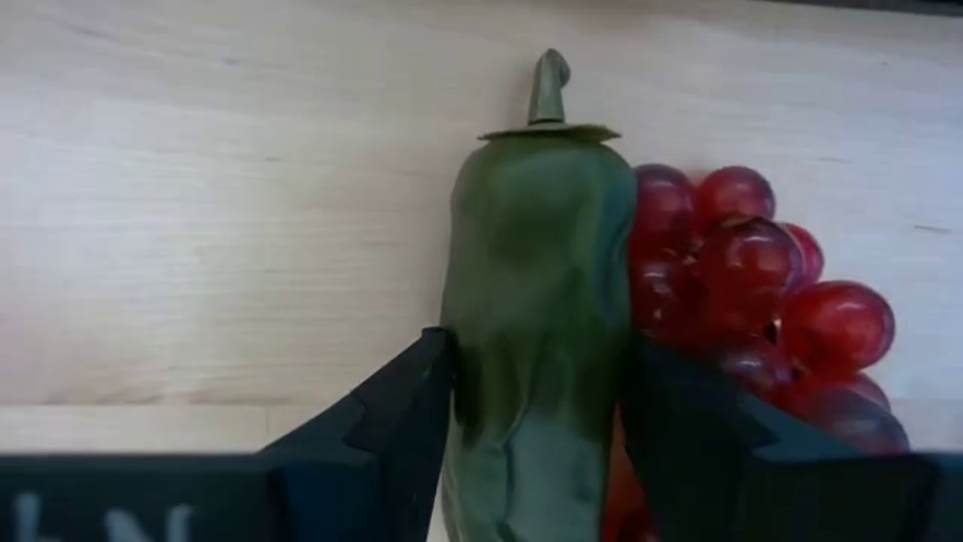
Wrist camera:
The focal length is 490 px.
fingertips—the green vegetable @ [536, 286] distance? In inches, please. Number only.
1.2

